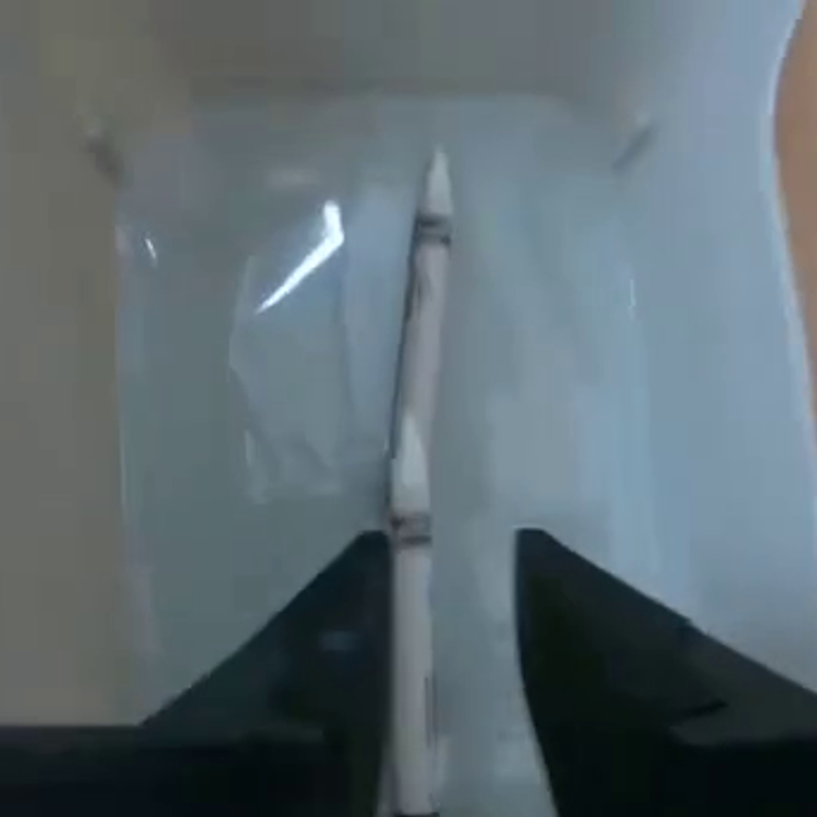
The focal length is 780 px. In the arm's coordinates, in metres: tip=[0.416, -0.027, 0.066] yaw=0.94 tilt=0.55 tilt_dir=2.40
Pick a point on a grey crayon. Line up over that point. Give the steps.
Grey crayon: at (419, 407)
Going straight down, the gripper lands at: (415, 580)
Error right in the picture ≈ 0.000 m
Error up in the picture ≈ 0.039 m
Picture right, in the arm's axes = (cos(yaw), sin(yaw)) = (cos(0.94), sin(0.94)) = (0.590, 0.808)
Picture up, in the arm's axes = (-sin(yaw), cos(yaw)) = (-0.808, 0.590)
Move = error right × picture right + error up × picture up = 0.000 × (0.590, 0.808) + 0.039 × (-0.808, 0.590) = (-0.032, 0.023) m
Target = tip + move = (0.416, -0.027) + (-0.032, 0.023) = (0.384, -0.004) m
Distance to move = √((-0.032)² + 0.023²) = 0.039 m
Lined up to begin with (within 0.02 m)? 0.039 ≥ 0.02, so no
